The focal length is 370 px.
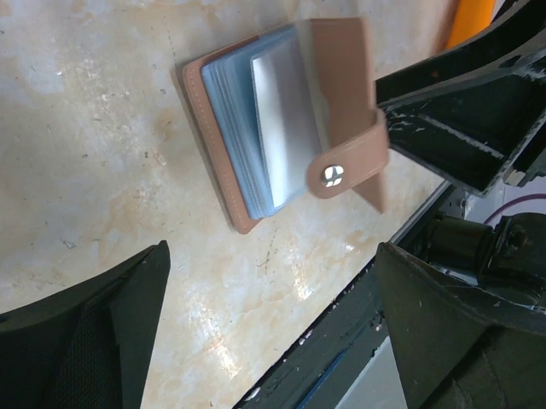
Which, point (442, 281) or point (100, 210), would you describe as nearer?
point (442, 281)

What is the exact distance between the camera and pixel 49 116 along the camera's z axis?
14.7cm

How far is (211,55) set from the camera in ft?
0.624

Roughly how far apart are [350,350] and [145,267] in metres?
0.305

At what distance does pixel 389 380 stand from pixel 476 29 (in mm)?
414

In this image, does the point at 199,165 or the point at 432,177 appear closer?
the point at 199,165

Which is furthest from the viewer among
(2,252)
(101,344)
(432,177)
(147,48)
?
(432,177)

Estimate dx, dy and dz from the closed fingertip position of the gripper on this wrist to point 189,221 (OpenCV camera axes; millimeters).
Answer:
(-46, -9, 58)

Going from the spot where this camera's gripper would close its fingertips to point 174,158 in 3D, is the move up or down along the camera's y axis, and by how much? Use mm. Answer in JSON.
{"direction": "up", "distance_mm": 43}

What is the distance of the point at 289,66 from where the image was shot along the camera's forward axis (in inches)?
8.38

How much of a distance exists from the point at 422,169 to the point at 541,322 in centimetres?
36.8

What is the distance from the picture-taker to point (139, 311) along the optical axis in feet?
0.378

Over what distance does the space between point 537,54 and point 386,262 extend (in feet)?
0.372

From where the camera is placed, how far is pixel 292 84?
0.709 ft

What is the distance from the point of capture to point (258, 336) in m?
0.273

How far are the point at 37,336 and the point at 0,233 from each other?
0.338ft

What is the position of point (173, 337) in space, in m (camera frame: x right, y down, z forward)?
(-0.059, 0.079, 0.218)

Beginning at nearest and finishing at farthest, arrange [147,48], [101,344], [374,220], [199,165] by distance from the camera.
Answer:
[101,344], [147,48], [199,165], [374,220]

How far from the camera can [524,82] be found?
0.170 m

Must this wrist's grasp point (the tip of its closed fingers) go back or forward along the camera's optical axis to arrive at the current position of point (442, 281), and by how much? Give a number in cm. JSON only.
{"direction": "back", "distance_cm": 4.8}

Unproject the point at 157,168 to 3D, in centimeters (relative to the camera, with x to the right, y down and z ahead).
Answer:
(-5.9, -1.8, 18.6)

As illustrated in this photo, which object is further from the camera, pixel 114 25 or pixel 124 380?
pixel 114 25

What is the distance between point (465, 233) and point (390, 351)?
16.9 cm

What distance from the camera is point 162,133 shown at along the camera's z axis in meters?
0.184

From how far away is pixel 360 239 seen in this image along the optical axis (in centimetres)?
34.9

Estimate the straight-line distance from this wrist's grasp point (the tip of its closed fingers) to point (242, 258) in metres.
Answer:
0.098

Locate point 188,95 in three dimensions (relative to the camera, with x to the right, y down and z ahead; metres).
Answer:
(-0.044, -0.056, 0.189)
